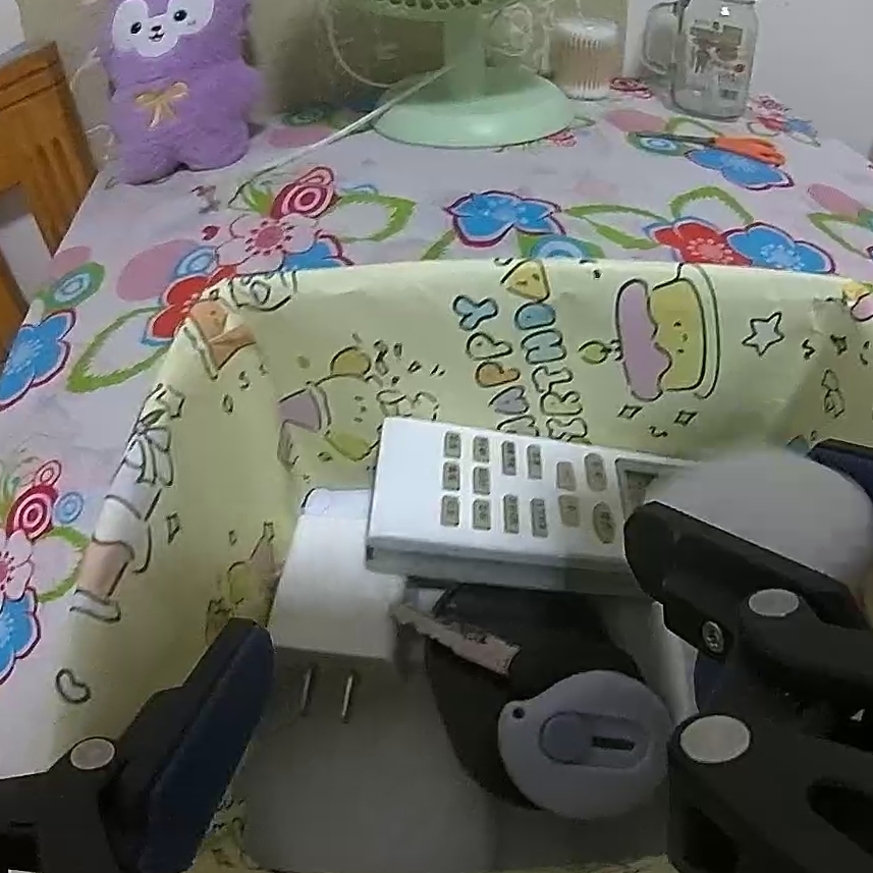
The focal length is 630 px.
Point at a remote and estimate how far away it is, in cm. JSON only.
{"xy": [464, 503], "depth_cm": 17.0}
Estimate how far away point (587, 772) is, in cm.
13.5
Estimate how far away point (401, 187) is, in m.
0.392
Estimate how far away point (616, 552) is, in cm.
17.1
